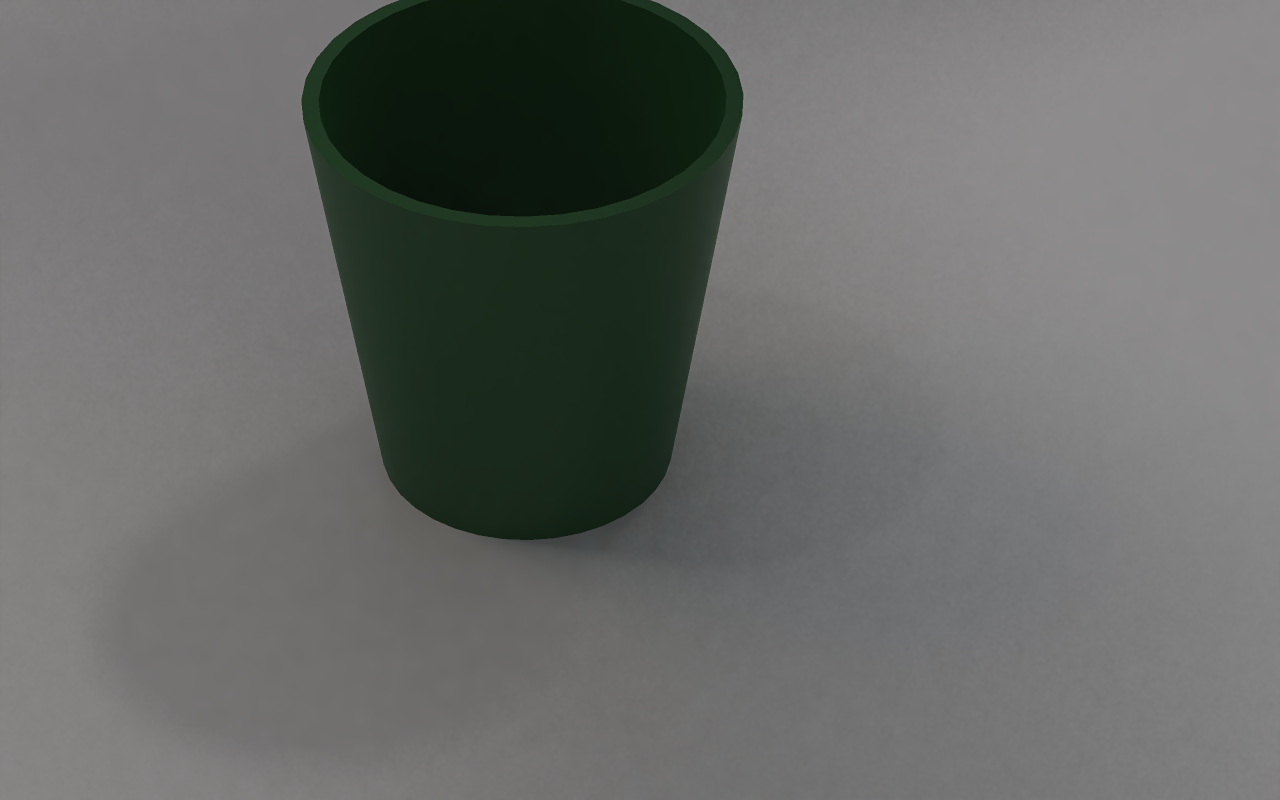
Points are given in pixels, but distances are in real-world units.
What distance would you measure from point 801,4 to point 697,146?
15.5 centimetres

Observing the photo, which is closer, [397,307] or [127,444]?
[397,307]

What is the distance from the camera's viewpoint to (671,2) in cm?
89.5

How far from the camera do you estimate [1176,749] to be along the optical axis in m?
0.712

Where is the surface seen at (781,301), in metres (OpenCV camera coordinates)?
(0.028, -0.019, 0.812)

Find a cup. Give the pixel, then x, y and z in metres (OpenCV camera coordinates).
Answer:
(518, 313), at (-0.021, -0.015, 0.712)

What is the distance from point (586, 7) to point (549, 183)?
0.122 ft

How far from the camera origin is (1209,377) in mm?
794

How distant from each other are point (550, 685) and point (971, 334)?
12.9 cm

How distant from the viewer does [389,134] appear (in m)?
0.757

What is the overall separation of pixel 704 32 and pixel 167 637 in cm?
14.4

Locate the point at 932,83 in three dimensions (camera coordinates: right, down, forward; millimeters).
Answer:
(61, -66, 871)

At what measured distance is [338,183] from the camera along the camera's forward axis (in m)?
0.712

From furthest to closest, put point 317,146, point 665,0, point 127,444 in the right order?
point 665,0, point 127,444, point 317,146

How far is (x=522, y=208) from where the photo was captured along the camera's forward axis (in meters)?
0.777

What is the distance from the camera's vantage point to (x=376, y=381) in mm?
745

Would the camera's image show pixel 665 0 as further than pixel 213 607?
Yes

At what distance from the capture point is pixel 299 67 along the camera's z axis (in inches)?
34.42
